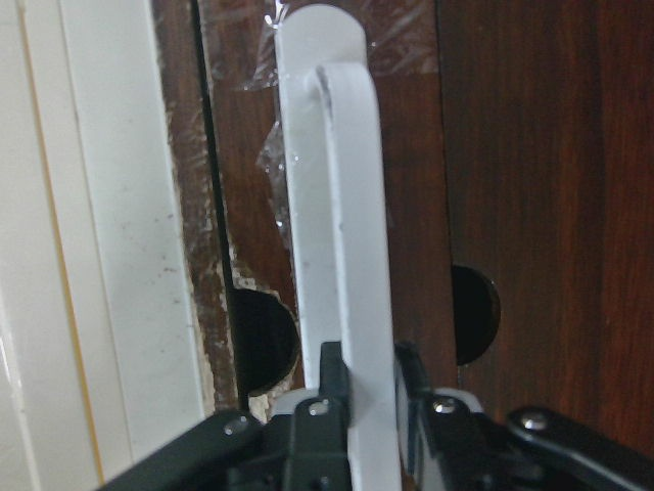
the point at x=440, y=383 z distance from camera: 18.5 cm
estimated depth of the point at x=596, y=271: 18.8 cm
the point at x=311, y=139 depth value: 15.6 cm
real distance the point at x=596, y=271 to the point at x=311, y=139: 12.4 cm
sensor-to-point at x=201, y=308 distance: 16.4 cm
